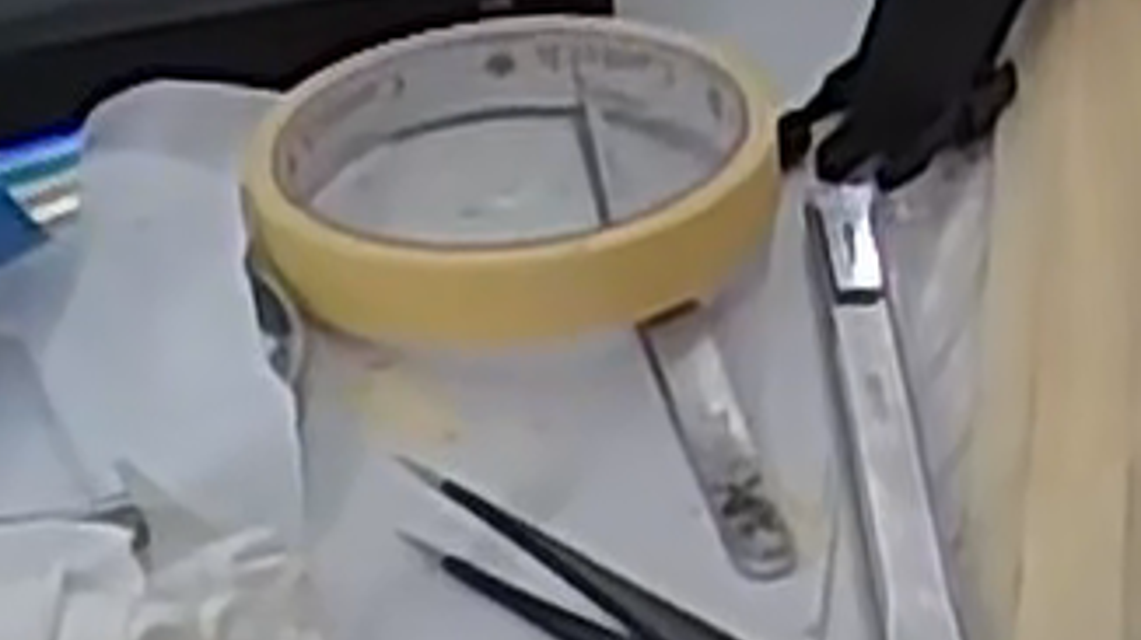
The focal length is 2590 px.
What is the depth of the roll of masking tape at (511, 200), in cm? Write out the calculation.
Edge pixels: (244, 207), (778, 156)
True size ≈ 9.1 cm
Size in the image = √((778 − 244)² + (207 − 156)²) = 536 px
Distance = focal length × true size / size in the image = 2590 × 9.1 / 536 = 44.0 cm
